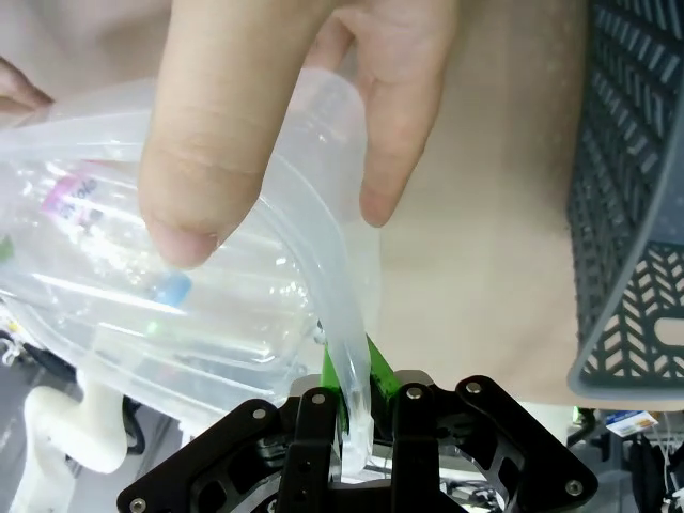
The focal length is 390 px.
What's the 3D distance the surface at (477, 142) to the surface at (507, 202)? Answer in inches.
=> 2.0 inches
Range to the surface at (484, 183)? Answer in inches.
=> 9.4 inches
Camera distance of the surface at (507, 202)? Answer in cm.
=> 24.5 centimetres
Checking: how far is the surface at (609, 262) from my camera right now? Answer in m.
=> 0.131 metres
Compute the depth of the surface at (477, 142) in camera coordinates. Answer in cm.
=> 22.1 centimetres
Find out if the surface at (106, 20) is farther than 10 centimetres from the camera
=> yes
